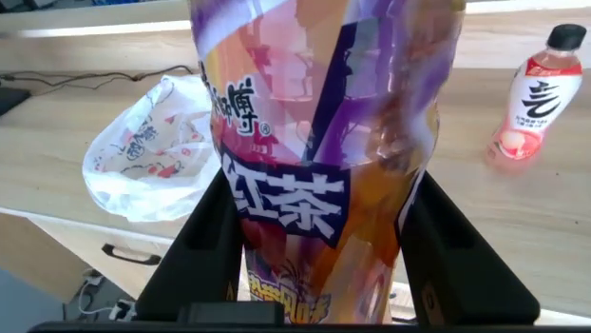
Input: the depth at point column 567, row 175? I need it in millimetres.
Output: The depth is 436 mm.
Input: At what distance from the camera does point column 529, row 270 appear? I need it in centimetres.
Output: Looks like 36.1 cm.
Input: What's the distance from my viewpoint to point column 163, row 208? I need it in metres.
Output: Approximately 0.420 m.
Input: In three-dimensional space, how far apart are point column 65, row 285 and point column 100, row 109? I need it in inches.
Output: Approximately 47.3 in.
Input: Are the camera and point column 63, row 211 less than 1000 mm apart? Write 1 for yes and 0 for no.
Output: 1
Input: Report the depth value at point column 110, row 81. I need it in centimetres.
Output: I'd estimate 84.6 cm.
